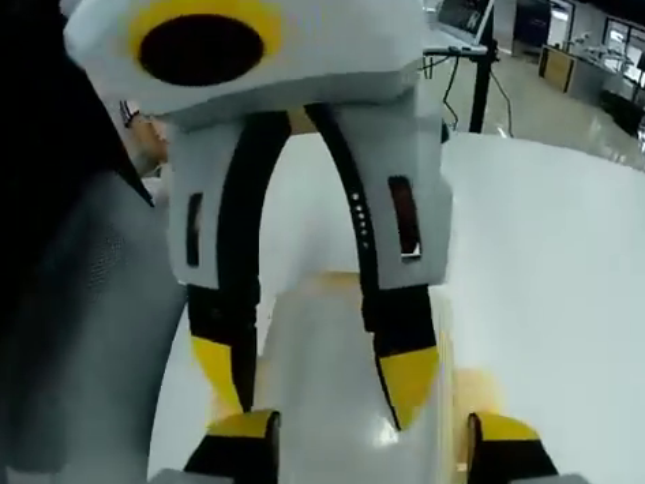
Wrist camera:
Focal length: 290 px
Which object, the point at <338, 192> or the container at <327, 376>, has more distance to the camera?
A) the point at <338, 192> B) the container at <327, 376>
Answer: A
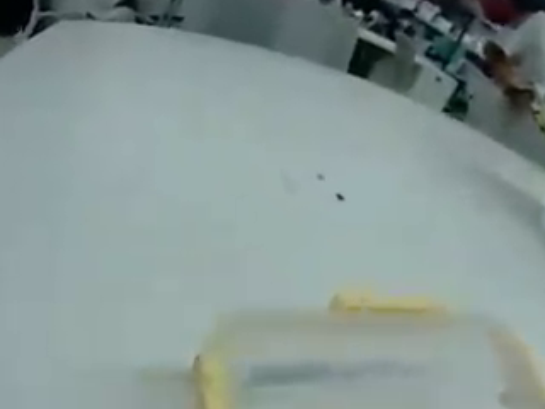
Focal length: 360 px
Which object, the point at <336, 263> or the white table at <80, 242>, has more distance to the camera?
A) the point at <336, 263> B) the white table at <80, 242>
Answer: A
